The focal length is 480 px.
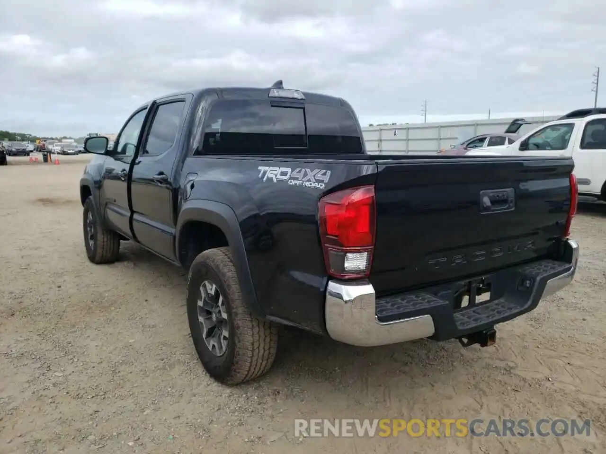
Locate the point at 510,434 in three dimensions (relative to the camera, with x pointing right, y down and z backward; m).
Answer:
(1.14, 1.14, -2.62)

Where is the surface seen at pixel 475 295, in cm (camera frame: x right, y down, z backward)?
(102, 41, -282)

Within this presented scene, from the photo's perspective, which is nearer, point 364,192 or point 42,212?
point 364,192

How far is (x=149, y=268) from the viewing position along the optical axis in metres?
5.71

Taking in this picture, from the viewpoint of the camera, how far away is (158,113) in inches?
171

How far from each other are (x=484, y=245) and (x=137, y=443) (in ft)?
7.25

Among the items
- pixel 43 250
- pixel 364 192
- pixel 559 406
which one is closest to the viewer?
pixel 364 192

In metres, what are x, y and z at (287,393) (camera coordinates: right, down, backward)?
(-0.10, 1.05, -3.02)

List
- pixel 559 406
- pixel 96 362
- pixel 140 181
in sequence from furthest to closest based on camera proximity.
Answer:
pixel 140 181, pixel 96 362, pixel 559 406

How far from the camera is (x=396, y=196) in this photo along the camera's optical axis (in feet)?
7.59

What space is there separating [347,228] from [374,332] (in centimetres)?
51

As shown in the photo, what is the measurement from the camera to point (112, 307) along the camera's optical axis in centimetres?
446

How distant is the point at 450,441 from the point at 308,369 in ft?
3.49

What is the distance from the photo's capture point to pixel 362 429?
268cm

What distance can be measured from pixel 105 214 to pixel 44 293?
105cm

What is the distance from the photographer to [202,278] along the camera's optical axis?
124 inches

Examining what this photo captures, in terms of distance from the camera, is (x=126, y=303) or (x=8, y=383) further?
(x=126, y=303)

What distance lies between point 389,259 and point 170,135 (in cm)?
238

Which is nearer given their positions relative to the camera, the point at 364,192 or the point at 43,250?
the point at 364,192

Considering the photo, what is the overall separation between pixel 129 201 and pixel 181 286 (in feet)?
3.54

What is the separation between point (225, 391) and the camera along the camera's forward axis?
3.03 m

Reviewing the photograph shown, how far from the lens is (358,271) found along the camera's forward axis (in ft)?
7.41

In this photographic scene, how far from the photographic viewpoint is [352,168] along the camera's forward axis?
221cm
